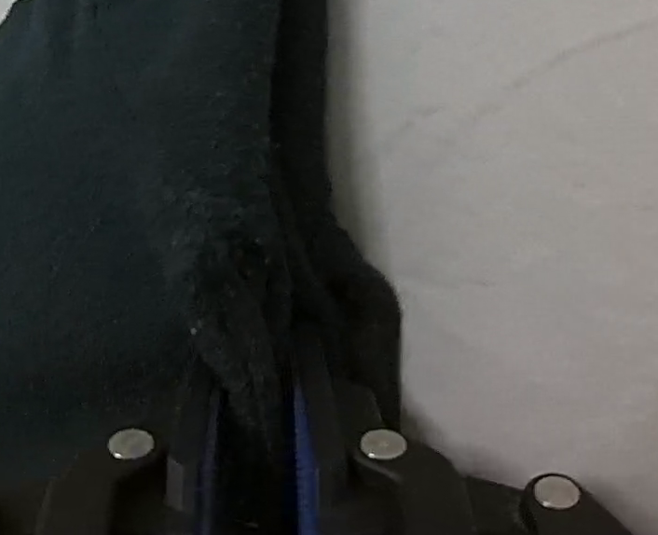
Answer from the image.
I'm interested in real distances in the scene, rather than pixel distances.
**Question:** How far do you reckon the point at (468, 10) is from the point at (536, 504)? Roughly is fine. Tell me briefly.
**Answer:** Around 92 millimetres, point to point.

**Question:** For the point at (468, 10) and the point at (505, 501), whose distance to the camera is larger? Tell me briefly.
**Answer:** The point at (468, 10) is further.

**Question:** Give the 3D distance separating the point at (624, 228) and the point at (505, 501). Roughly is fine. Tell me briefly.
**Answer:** Close to 44 millimetres.

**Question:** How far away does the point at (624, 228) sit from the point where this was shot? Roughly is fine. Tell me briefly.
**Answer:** 79 millimetres.

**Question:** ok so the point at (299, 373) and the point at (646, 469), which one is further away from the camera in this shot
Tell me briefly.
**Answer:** Looks like the point at (299, 373).

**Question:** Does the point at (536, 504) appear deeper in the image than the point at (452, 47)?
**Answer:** no

